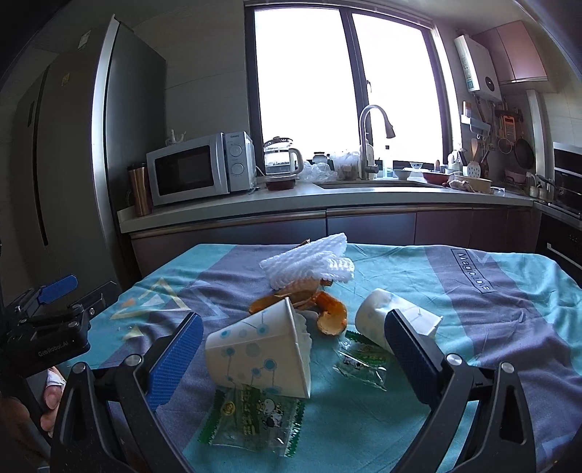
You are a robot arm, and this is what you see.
The camera sees the tipped paper cup @ [262, 353] at a depth of 0.156 m.
The camera sees the spot at [441, 162] at a depth of 1.322 m.
The camera sees the spot at [421, 282] at a depth of 0.313 m.
The camera sees the spot at [467, 306] at a depth of 0.235 m.
The camera sees the spot at [395, 145] at a depth of 1.176 m.
The camera sees the spot at [407, 273] at a depth of 0.345 m.
